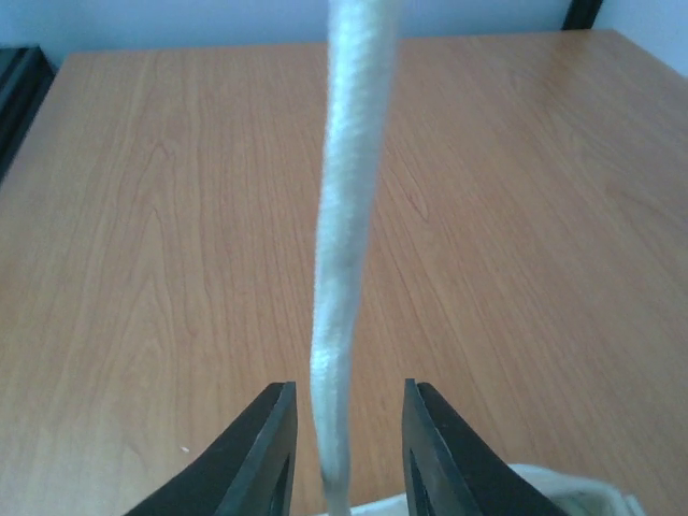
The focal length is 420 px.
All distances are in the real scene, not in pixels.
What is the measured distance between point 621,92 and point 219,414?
51.5 cm

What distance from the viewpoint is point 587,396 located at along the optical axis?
23.3 centimetres

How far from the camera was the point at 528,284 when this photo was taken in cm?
28.3

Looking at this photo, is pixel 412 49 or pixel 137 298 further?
pixel 412 49

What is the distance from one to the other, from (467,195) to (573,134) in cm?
15.3

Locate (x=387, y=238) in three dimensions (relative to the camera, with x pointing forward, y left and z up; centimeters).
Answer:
(30.7, -3.1, 1.4)

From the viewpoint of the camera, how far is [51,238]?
0.30 metres

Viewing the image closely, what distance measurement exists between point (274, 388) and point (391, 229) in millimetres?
237

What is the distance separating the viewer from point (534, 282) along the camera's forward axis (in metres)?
0.28

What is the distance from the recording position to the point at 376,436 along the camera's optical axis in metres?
0.22

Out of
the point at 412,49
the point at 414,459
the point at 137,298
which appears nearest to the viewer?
the point at 414,459

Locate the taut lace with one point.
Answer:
[346,247]

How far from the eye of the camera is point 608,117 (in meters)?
0.42

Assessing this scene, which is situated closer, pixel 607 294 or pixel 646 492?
pixel 646 492

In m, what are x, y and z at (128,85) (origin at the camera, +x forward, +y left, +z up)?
(0.438, 0.227, 0.180)

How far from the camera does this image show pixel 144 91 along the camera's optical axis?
431 millimetres

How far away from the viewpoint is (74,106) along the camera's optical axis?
1.341 ft

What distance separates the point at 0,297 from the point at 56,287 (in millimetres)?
32
